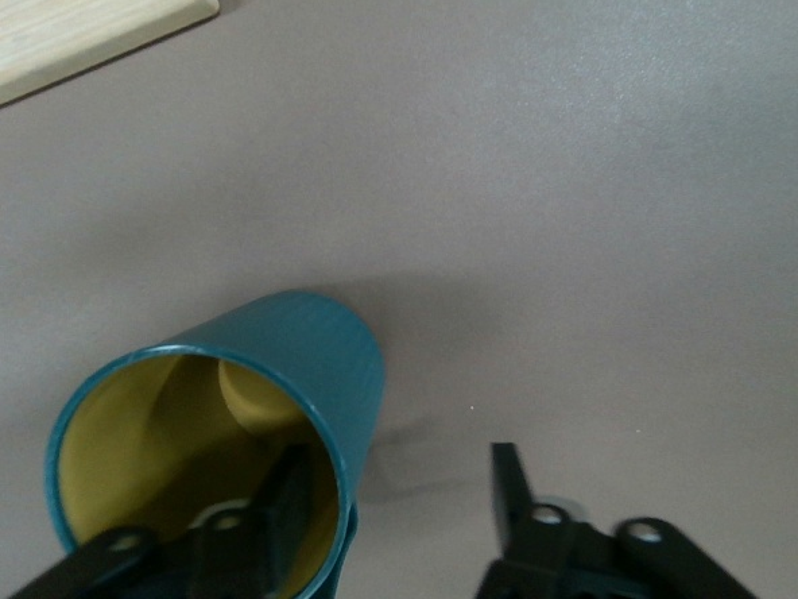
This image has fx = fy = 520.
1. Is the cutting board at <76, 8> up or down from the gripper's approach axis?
up
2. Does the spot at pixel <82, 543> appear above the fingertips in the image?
no
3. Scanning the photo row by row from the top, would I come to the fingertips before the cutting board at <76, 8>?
no
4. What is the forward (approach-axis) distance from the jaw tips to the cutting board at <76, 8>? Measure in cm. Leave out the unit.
4.6
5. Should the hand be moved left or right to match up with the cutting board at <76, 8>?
left
